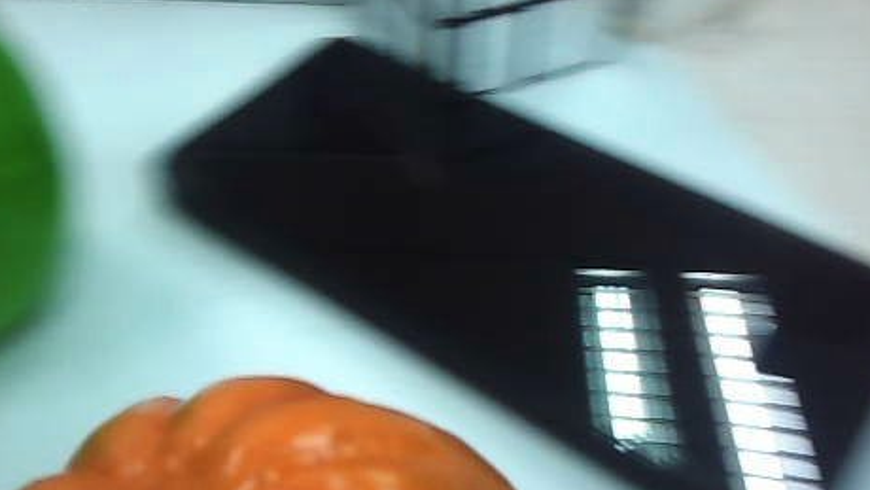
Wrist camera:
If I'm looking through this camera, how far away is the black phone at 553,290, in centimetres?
Roughly 18.5 cm from the viewpoint.
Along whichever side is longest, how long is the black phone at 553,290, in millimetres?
I'd put the black phone at 553,290 at 165 mm.
